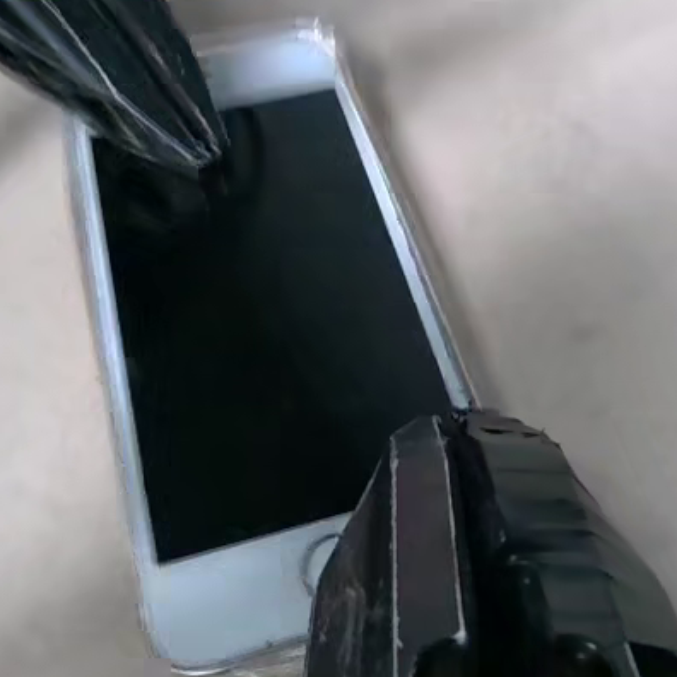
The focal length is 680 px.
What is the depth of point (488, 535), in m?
0.065
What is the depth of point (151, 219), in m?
0.128
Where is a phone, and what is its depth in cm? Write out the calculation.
Location: (270, 329)
Edges: (104, 372), (441, 315)
Span in the image = sqrt((441 - 104)^2 + (372 - 315)^2) = 342 px
Physical span: about 6.1 cm
Depth = focal length * physical span / span in the image = 680 * 6.1 / 342 = 12.1 cm
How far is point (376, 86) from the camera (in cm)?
14.0
